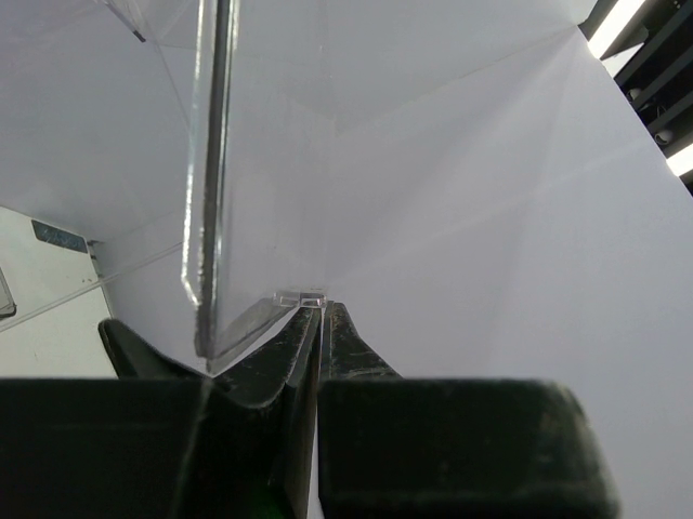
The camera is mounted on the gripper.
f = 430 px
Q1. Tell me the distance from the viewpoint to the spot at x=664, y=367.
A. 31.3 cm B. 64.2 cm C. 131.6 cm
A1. B. 64.2 cm

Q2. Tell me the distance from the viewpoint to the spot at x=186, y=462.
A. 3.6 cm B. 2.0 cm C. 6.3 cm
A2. A. 3.6 cm

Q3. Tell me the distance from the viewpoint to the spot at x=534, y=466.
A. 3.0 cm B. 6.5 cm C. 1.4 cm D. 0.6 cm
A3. A. 3.0 cm

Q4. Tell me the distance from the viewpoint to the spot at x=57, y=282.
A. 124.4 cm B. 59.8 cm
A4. B. 59.8 cm

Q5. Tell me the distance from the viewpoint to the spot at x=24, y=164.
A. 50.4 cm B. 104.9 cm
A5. A. 50.4 cm

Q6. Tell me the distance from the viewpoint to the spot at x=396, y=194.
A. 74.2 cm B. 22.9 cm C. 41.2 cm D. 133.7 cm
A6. A. 74.2 cm

